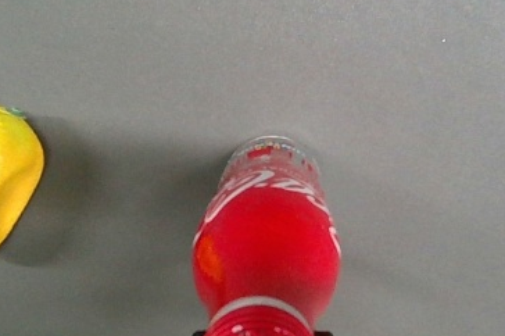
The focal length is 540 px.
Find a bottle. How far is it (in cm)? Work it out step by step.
Pixel: (267, 246)
Edges: (197, 292), (333, 292)
Span in pixels = 333 - 197 = 136 px
Actual span ≈ 4.1 cm
Depth = focal length × actual span / span in pixels = 540 × 4.1 / 136 = 16.3 cm
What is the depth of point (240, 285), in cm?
14.0
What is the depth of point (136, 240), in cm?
28.7
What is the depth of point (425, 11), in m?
0.269
